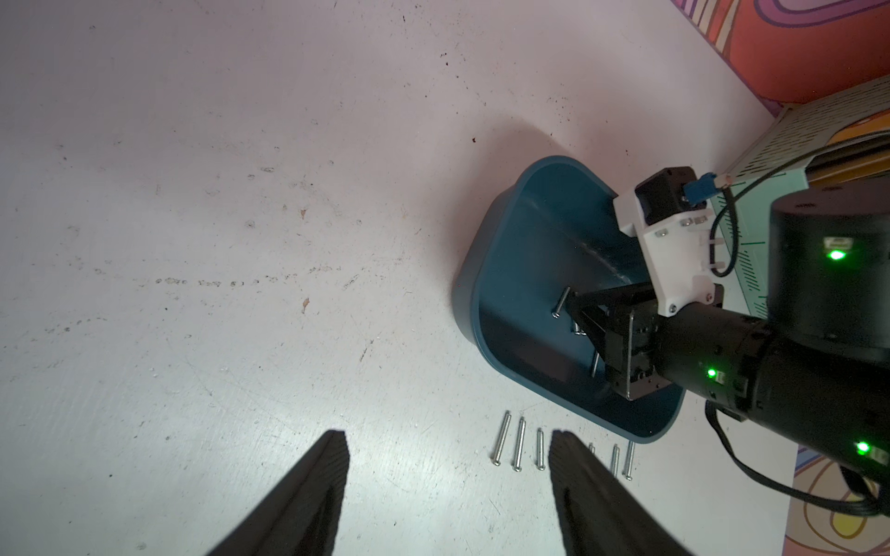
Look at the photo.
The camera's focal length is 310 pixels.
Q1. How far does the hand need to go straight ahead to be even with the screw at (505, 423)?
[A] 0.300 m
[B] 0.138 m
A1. [B] 0.138 m

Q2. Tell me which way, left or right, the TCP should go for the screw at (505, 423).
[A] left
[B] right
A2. [B] right

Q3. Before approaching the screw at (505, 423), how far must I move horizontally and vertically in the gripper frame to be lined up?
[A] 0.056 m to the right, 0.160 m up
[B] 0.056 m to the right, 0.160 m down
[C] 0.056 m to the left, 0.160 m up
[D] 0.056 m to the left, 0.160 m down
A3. [B] 0.056 m to the right, 0.160 m down

